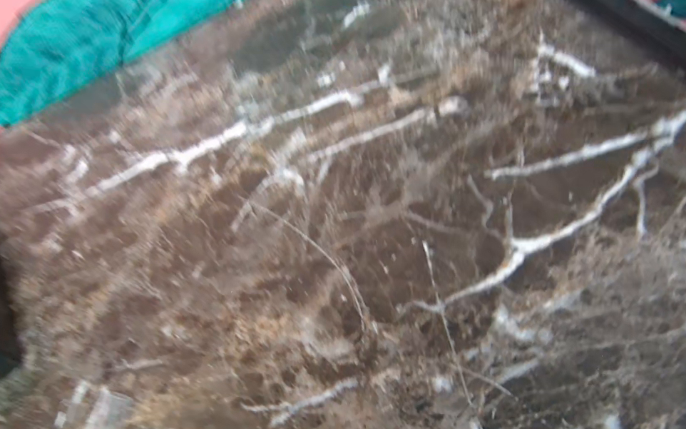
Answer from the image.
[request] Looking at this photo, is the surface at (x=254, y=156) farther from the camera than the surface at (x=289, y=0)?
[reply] no
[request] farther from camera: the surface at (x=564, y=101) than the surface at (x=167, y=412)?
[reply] yes
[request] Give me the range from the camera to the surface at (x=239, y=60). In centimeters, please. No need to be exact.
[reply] 40
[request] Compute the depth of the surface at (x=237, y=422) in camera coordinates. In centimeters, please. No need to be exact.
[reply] 24
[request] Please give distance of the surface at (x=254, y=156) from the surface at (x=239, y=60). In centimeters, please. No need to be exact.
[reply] 11
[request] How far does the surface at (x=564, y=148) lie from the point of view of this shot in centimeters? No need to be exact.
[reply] 30
